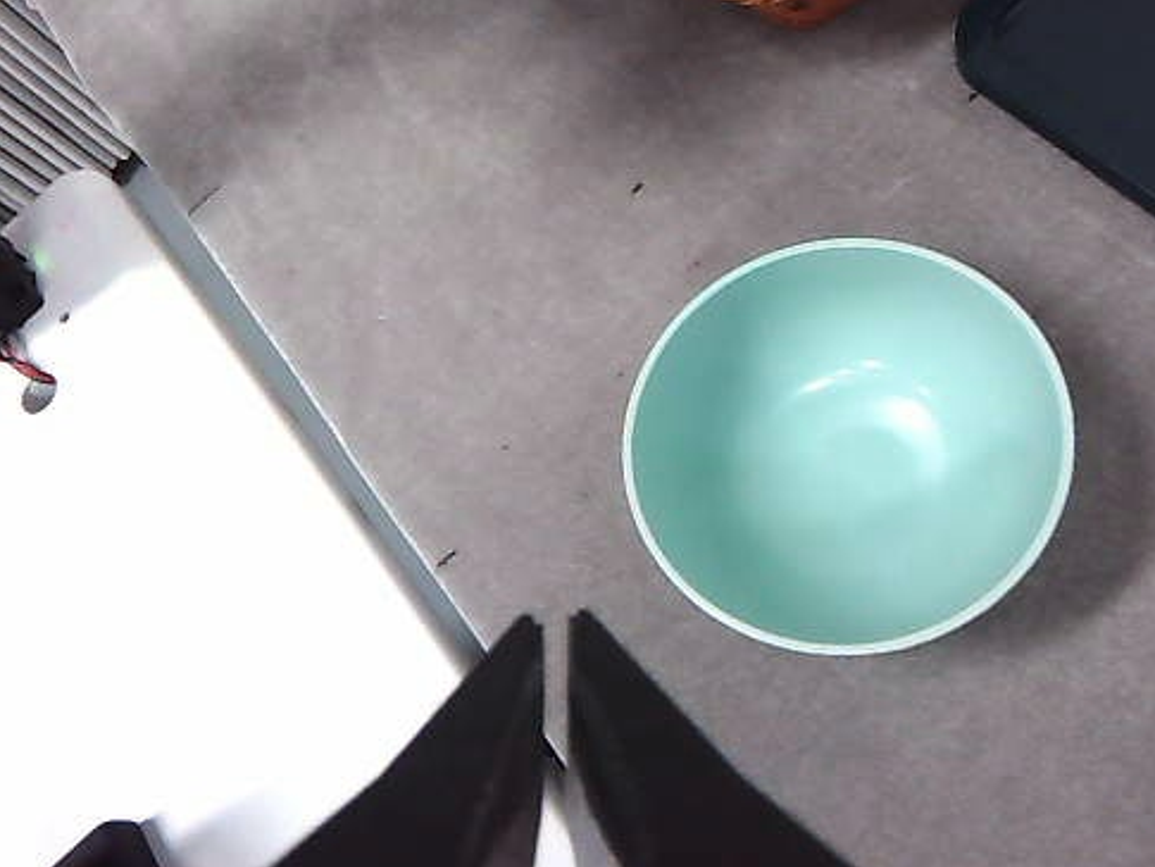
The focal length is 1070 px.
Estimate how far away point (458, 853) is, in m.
0.075
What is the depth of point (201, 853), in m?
0.380
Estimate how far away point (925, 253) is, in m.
0.302
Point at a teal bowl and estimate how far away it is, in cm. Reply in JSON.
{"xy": [851, 441], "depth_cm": 34.5}
